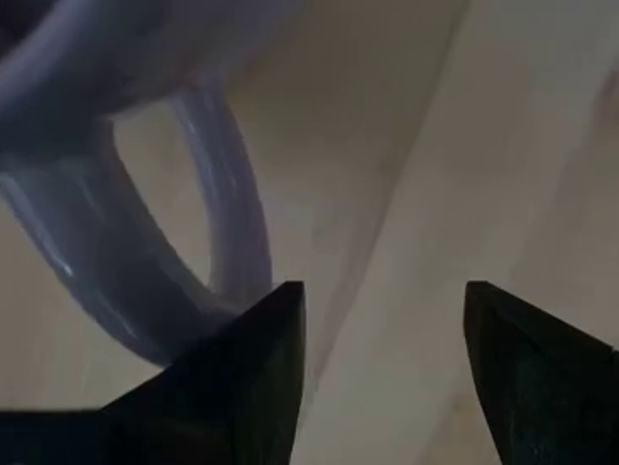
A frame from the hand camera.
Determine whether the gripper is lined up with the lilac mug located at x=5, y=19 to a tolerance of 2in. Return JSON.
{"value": false}
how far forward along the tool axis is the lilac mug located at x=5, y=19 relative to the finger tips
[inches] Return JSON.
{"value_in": 1.6}
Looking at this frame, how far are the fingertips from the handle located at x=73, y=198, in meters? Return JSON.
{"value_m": 0.062}
